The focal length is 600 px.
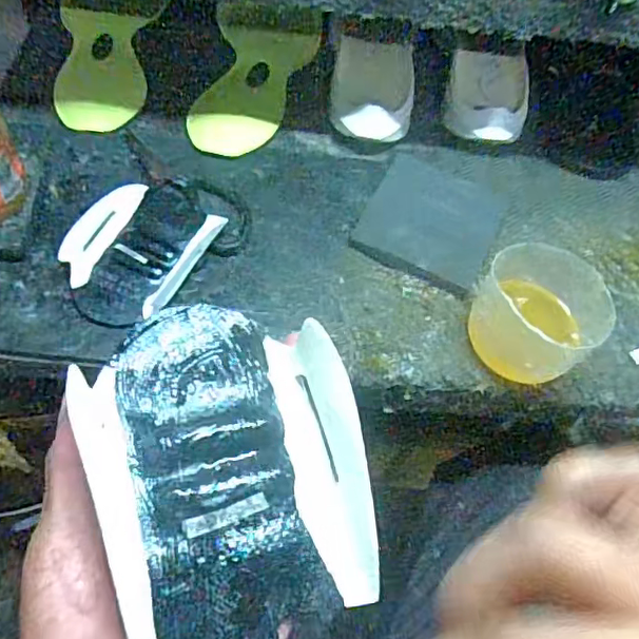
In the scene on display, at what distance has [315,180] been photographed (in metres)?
0.60

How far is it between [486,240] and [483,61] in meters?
0.23

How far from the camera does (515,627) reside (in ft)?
0.44

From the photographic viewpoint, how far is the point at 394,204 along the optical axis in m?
0.58

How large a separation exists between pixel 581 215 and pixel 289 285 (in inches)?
11.58

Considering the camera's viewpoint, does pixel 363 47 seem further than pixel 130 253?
Yes

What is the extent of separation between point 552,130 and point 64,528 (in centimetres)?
56.8

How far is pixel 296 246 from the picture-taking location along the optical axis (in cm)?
55.5

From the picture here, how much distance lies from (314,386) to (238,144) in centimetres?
42.5

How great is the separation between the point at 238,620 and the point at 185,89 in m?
0.58

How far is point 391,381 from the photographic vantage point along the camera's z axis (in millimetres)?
487

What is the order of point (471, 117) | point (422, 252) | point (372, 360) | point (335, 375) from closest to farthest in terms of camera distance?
point (335, 375)
point (372, 360)
point (422, 252)
point (471, 117)

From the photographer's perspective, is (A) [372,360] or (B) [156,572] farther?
(A) [372,360]

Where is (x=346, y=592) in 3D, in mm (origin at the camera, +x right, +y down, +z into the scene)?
(10, 105, 231)

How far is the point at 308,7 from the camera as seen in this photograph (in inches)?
25.60

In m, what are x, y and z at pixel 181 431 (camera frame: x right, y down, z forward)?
(-0.054, 0.044, 0.234)

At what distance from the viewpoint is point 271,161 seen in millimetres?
608

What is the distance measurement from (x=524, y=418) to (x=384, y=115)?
0.33 metres

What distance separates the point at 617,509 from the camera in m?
0.16

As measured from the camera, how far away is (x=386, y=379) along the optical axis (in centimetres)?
48.7

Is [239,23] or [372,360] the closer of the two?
[372,360]

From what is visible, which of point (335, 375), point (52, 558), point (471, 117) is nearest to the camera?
point (52, 558)

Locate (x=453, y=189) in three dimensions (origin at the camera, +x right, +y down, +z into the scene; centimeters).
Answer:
(13.1, -12.7, 58.3)
